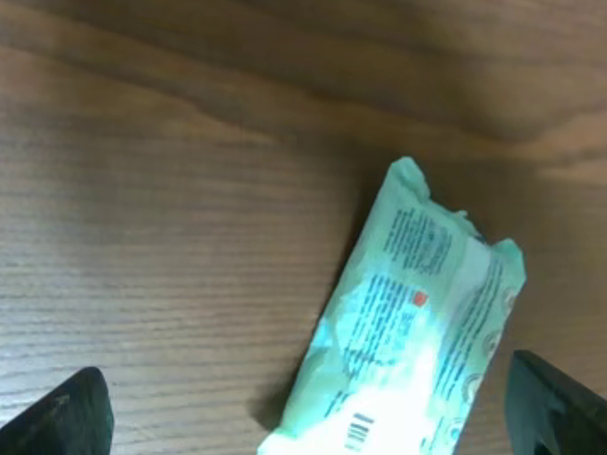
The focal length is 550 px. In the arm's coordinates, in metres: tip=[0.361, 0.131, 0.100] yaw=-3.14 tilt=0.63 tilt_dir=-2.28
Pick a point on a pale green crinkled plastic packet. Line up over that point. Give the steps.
Pale green crinkled plastic packet: pixel (419, 306)
Spot straight below the gripper: (161, 315)
Gap right in the picture ≈ 0.089 m
Gap up in the picture ≈ 0.003 m
Picture right, in the arm's axes = (cos(yaw), sin(yaw)) = (cos(-3.14), sin(-3.14)) = (-1.000, -0.002)
Picture up, in the arm's axes = (-sin(yaw), cos(yaw)) = (0.002, -1.000)
Move = gap right × picture right + gap up × picture up = 0.089 × (-1.000, -0.002) + 0.003 × (0.002, -1.000) = (-0.089, -0.003) m
New position = tip + move = (0.361, 0.131) + (-0.089, -0.003) = (0.272, 0.128) m
Distance to move = √((-0.089)² + (-0.003)²) = 0.089 m
Already lined up (within 0.02 m)? 0.089 ≥ 0.02, so no
